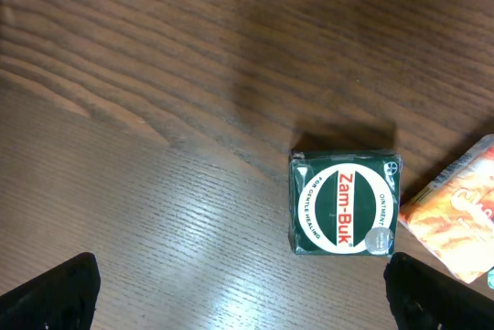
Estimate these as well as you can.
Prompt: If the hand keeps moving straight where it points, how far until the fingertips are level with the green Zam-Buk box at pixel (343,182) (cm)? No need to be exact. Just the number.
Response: 8

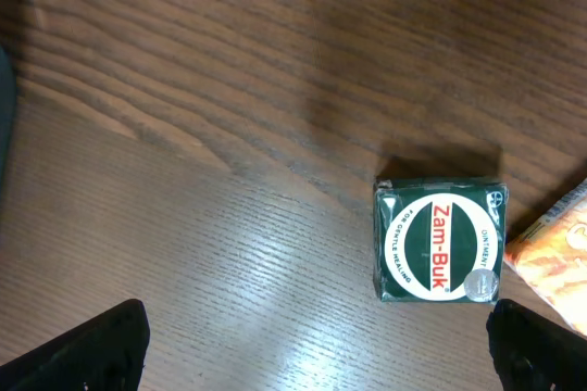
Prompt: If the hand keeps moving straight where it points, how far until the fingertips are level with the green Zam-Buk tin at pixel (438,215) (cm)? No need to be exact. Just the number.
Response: 8

